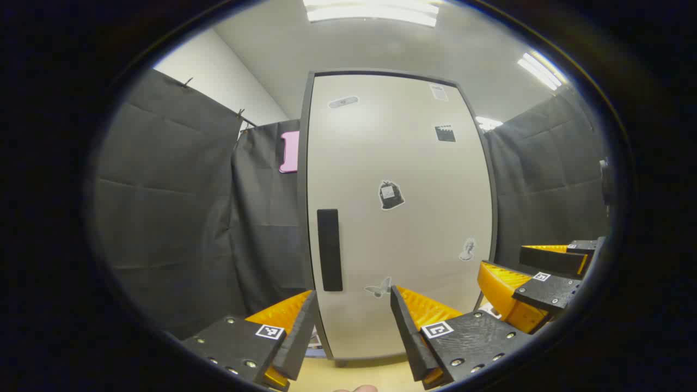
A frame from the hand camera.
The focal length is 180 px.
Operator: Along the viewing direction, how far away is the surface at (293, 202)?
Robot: 52.6 centimetres.
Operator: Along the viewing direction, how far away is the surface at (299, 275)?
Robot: 50.4 centimetres.
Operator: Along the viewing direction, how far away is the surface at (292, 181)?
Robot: 53.2 centimetres.
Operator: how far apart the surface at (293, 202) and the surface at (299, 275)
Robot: Roughly 27.3 centimetres in a straight line.
